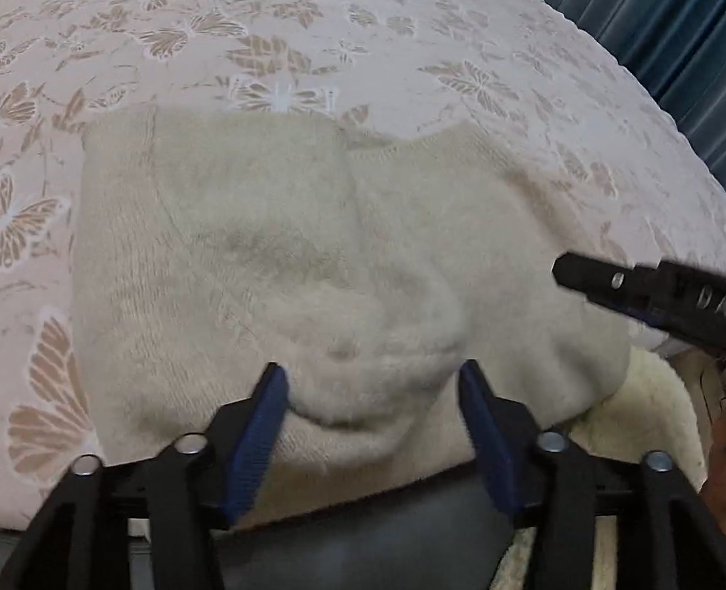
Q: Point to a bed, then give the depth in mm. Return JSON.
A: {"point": [308, 17], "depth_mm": 439}
